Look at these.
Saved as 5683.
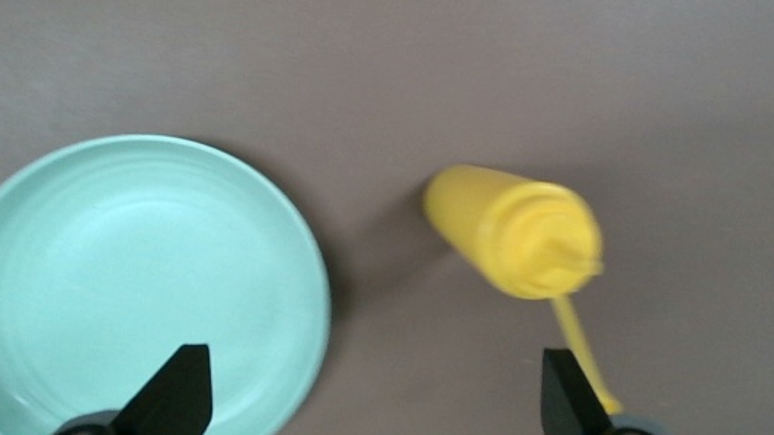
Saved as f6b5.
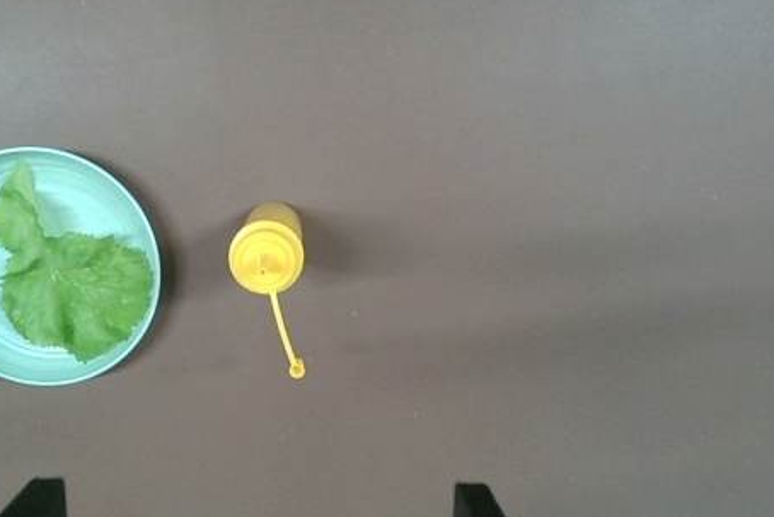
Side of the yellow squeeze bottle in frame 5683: right.
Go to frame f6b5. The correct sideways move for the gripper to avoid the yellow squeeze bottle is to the right.
